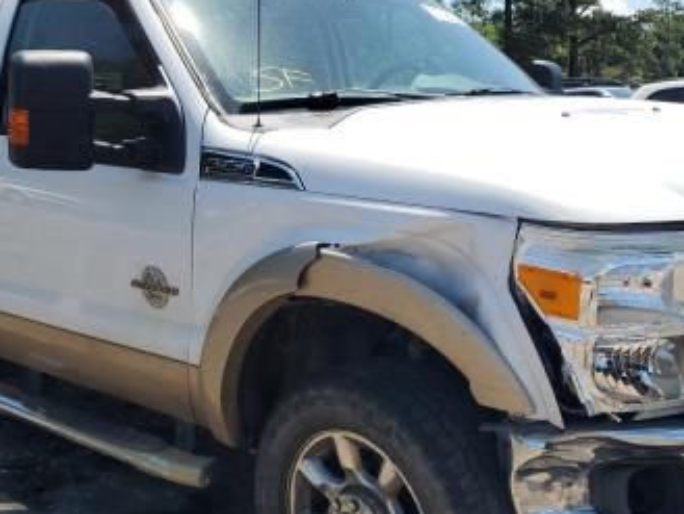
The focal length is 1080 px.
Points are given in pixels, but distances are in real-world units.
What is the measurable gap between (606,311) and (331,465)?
1027 mm

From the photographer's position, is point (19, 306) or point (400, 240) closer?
point (400, 240)

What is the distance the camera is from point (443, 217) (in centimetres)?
268

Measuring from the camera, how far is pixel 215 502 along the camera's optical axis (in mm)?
4402

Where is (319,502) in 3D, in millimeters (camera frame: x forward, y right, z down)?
(3174, -68, 727)

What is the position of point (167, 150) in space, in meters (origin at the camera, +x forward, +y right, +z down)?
(3.35, -0.54, -0.32)

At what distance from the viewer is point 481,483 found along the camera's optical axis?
2676mm

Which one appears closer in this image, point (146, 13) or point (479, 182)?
point (479, 182)

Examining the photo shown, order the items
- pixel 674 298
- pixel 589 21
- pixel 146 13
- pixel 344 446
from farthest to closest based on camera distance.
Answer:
pixel 589 21
pixel 146 13
pixel 344 446
pixel 674 298

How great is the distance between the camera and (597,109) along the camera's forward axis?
3498 mm

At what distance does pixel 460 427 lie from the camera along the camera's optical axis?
2733 millimetres

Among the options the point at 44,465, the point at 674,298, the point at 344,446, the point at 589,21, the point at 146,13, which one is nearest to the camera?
the point at 674,298

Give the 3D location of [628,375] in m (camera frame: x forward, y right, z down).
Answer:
(2.49, 0.66, 0.27)

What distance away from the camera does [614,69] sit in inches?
2771

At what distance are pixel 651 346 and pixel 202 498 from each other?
97.2 inches

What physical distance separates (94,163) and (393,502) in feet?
4.68

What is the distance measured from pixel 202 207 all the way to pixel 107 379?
2.93ft

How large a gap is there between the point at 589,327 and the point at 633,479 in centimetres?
46

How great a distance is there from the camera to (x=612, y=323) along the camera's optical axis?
8.14 feet

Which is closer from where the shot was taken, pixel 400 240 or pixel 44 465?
pixel 400 240

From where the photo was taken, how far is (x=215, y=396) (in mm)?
3331

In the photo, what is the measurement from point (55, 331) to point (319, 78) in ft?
4.35

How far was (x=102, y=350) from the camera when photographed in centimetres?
373
